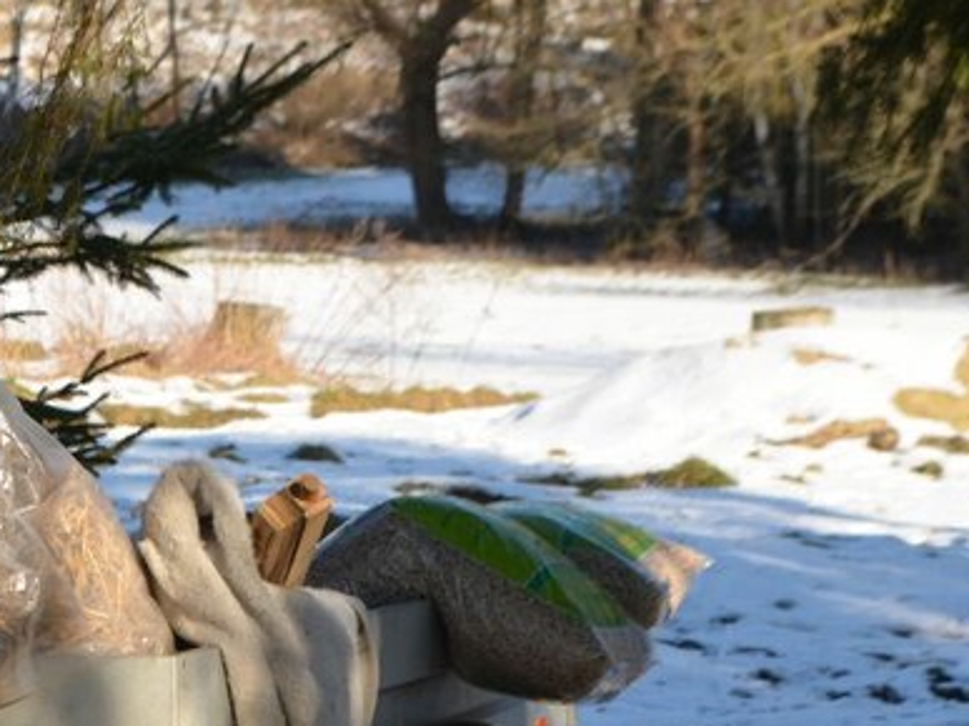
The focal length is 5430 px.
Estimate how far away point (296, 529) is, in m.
8.453
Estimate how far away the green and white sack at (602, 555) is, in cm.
1014.1
